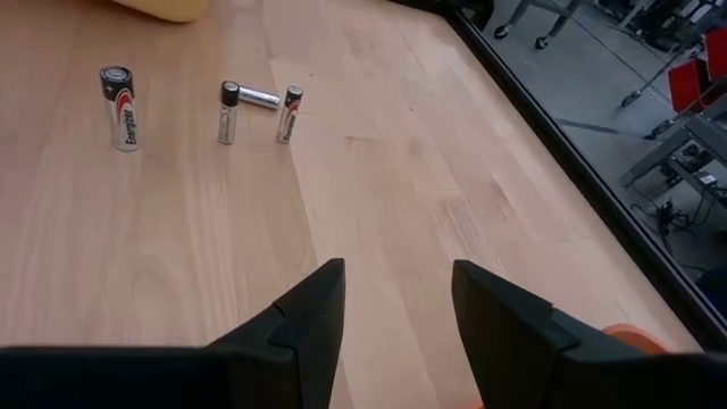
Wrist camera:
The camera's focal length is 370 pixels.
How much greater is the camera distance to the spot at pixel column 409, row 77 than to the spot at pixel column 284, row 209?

16.2 cm

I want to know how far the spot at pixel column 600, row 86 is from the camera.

297.3 cm

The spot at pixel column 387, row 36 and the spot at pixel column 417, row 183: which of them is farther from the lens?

the spot at pixel column 387, row 36

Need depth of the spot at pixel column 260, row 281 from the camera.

18.7 cm

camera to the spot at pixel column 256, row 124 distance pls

25.9 cm

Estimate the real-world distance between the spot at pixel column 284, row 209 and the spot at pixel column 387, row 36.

29.6 cm

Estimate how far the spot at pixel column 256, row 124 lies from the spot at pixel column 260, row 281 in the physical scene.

12.2 cm

